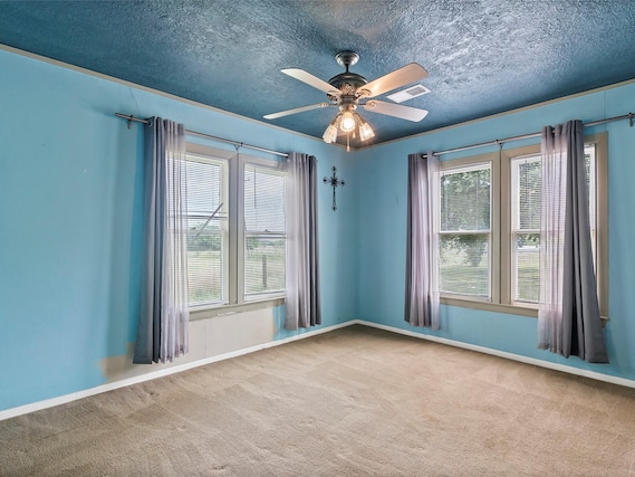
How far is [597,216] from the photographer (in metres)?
3.18

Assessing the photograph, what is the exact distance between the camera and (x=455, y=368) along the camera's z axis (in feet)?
11.6

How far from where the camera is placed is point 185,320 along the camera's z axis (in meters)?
3.42

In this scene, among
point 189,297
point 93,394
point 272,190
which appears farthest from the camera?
point 272,190

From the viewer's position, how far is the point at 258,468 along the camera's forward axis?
2071 millimetres

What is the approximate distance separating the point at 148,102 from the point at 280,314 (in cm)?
270

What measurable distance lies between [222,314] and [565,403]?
3.25 m

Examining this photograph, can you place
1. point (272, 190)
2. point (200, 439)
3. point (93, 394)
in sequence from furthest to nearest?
point (272, 190) > point (93, 394) > point (200, 439)

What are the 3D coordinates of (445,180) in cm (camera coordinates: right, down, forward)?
(162, -73, 440)

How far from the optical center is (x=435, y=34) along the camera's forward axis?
7.82 ft

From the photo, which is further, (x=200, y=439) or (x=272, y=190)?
(x=272, y=190)

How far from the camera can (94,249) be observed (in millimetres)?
3063

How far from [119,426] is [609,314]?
414cm

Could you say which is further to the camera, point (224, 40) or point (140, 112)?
point (140, 112)

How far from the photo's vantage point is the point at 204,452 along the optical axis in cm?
223

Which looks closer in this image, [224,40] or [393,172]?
[224,40]

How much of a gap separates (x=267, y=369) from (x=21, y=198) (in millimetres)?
2506

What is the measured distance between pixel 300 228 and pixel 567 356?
3.08m

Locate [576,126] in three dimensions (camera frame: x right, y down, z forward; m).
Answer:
(2.41, -1.04, 3.20)

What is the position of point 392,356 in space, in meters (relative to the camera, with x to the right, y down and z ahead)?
(0.84, 1.32, 3.91)

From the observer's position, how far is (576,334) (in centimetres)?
320

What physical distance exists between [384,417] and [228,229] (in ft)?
8.05

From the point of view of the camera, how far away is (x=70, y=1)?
2.16 meters
